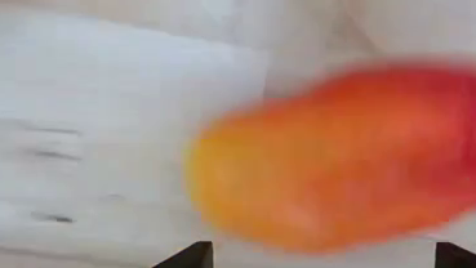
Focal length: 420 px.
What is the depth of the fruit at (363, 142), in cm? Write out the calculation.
Actual size ≈ 6.8 cm
Opposite edges: (346, 74), (388, 237)
Apparent size = √((388 - 346)² + (237 - 74)²) = 168 px
Depth = focal length · actual size / apparent size = 420 · 6.8 / 168 = 17.0 cm
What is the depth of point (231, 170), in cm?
16.2
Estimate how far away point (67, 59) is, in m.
0.163
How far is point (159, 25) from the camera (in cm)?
16.3
